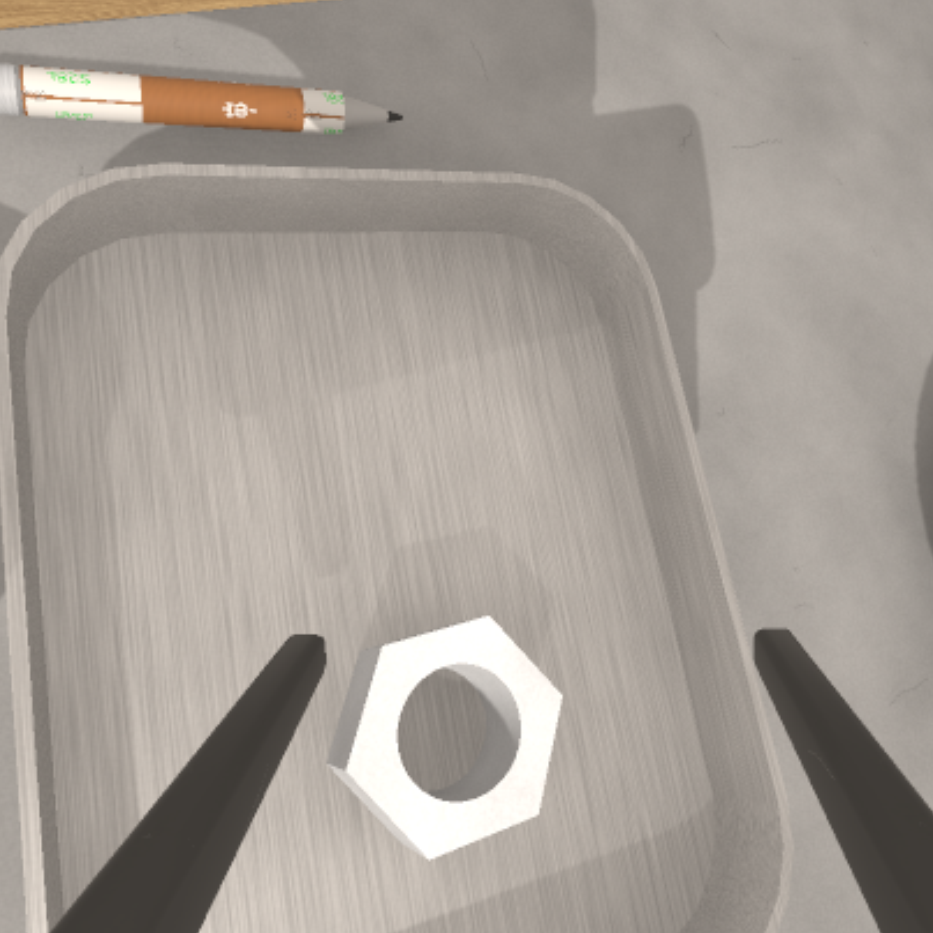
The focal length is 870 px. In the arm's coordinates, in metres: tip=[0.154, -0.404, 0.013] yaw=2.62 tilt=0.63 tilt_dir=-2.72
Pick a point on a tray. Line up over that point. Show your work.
Tray: pixel (364, 503)
Spot straight below the gripper: (507, 653)
Error right in the picture ≈ -0.026 m
Error up in the picture ≈ 0.032 m
Picture right, in the arm's axes = (cos(yaw), sin(yaw)) = (cos(2.62), sin(2.62)) = (-0.867, 0.498)
Picture up, in the arm's axes = (-sin(yaw), cos(yaw)) = (-0.498, -0.867)
Move = error right × picture right + error up × picture up = -0.026 × (-0.867, 0.498) + 0.032 × (-0.498, -0.867) = (0.007, -0.041) m
Target = tip + move = (0.154, -0.404) + (0.007, -0.041) = (0.161, -0.445) m
Distance to move = √(0.007² + (-0.041)²) = 0.042 m
Lined up already (within 0.02 m)? 0.042 ≥ 0.02, so no
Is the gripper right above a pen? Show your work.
Pen: pixel (165, 100)
Spot straight below the gripper: (507, 653)
Error right in the picture ≈ -0.077 m
Error up in the picture ≈ 0.118 m
Picture right, in the arm's axes = (cos(yaw), sin(yaw)) = (cos(2.62), sin(2.62)) = (-0.867, 0.498)
Picture up, in the arm's axes = (-sin(yaw), cos(yaw)) = (-0.498, -0.867)
Move = error right × picture right + error up × picture up = -0.077 × (-0.867, 0.498) + 0.118 × (-0.498, -0.867) = (0.008, -0.141) m
Target = tip + move = (0.154, -0.404) + (0.008, -0.141) = (0.162, -0.545) m
Distance to move = √(0.008² + (-0.141)²) = 0.141 m
Lined up (within 0.02 m)? 0.141 ≥ 0.02, so no
